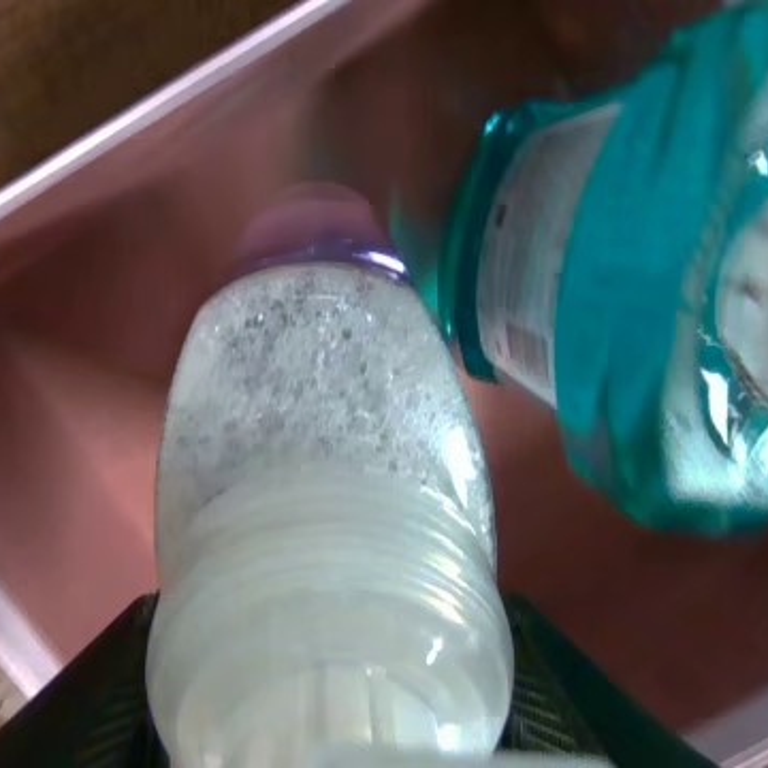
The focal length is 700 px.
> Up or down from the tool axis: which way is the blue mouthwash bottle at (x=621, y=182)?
up
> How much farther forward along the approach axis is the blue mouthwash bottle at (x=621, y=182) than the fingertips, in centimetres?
3.3
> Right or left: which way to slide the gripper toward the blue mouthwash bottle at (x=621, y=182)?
right
